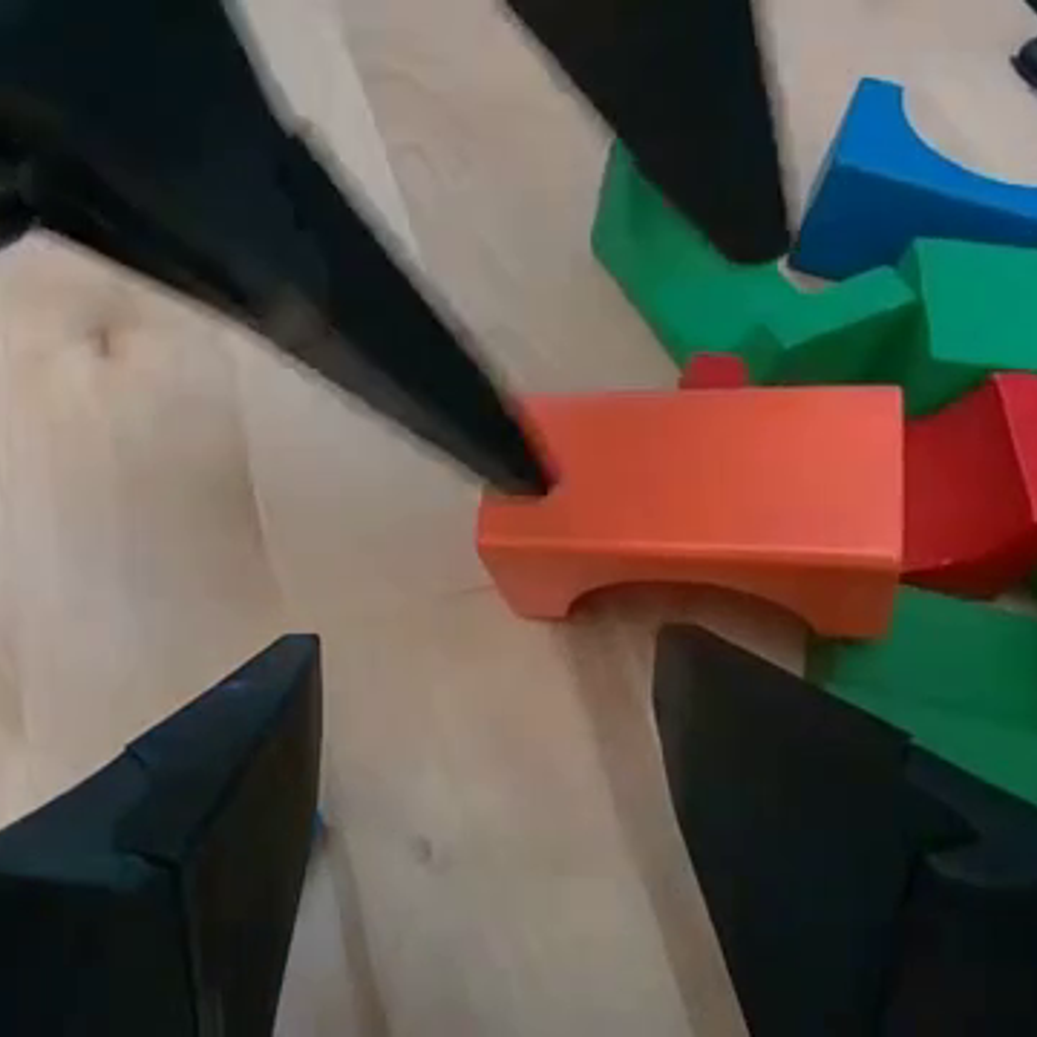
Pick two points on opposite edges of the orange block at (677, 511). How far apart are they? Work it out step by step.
True size ≈ 5.8 cm
Opposite edges: (479, 511), (903, 511)
Size in pixels = 903 − 479 = 424 px
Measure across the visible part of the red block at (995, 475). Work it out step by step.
True size ≈ 3.7 cm
Opposite edges: (995, 375), (995, 594)
Size in pixels = 594 − 375 = 219 px
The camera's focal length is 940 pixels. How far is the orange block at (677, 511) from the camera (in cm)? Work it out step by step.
Distance from the camera = focal length × true size ÷ size in pixels = 940 × 5.8 ÷ 424 = 12.9 cm
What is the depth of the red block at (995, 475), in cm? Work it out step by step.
Distance from the camera = focal length × true size ÷ size in pixels = 940 × 3.7 ÷ 219 = 15.9 cm
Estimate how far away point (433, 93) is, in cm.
23.9
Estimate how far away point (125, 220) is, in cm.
10.8
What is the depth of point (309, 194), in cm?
9.4
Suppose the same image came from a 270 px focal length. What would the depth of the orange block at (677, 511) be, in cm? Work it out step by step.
Distance from the camera = focal length × true size ÷ size in pixels = 270 × 5.8 ÷ 424 = 3.7 cm
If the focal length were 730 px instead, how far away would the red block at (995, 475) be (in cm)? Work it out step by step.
Distance from the camera = focal length × true size ÷ size in pixels = 730 × 3.7 ÷ 219 = 12.3 cm
